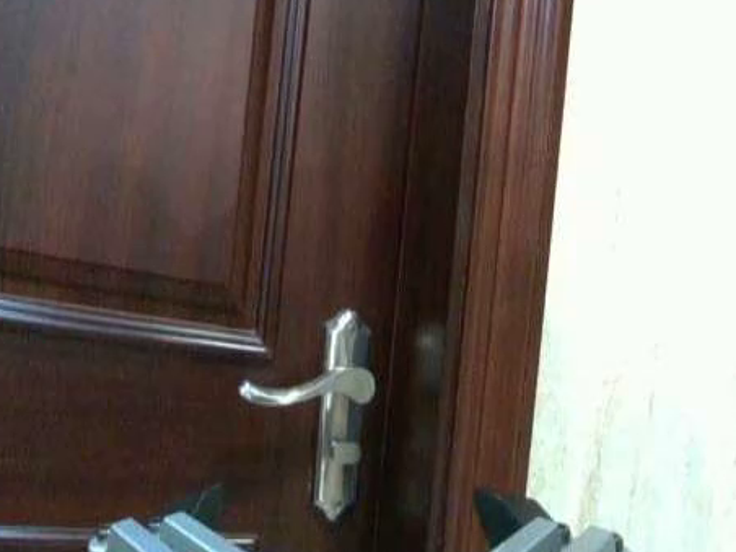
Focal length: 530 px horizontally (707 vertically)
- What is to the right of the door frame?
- A pale wall
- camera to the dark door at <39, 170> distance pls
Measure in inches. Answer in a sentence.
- The camera is separated from the dark door at <39, 170> by 16.1 inches.
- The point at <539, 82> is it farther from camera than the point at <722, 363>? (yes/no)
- No.
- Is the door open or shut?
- It looks shut
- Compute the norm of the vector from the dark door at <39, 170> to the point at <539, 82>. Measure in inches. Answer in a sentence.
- Measured in 3D, the distance from the dark door at <39, 170> to the point at <539, 82> is 16.0 inches.
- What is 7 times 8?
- Seven times eight is 56.
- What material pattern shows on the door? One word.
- Woodgrain
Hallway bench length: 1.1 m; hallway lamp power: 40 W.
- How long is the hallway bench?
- 1.1 m
